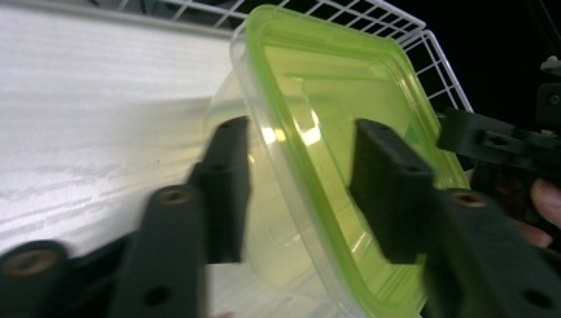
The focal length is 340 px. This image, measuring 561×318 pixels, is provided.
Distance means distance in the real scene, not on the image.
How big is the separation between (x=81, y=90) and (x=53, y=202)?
0.039 m

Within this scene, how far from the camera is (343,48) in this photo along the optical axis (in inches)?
6.51

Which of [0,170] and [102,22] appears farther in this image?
[102,22]

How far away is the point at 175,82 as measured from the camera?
142 millimetres

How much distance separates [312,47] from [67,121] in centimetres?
9.9

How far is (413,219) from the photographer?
7.9cm

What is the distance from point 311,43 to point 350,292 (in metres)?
0.099

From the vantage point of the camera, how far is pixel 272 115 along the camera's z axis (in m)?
0.092

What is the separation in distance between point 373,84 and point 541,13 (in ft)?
3.892

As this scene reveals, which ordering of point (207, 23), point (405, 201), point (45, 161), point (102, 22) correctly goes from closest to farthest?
point (405, 201)
point (45, 161)
point (102, 22)
point (207, 23)

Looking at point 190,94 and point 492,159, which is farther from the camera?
point 492,159

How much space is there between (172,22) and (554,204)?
223 millimetres

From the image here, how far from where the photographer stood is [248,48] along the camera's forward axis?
94 millimetres

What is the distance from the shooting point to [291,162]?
3.59 inches

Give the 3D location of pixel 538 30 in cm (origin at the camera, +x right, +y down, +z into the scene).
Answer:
(80.1, -40.1, 102.9)

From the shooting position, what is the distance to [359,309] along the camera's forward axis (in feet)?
0.289

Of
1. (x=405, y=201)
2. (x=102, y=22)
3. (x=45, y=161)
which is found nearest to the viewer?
(x=405, y=201)

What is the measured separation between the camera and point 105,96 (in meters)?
0.118

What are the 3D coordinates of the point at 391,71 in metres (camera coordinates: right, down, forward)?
(0.066, -0.052, 0.198)

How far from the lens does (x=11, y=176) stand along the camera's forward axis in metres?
0.092

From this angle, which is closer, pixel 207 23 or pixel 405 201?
pixel 405 201

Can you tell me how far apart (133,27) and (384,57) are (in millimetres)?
133

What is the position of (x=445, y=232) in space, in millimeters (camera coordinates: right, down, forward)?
(33, 15, 67)
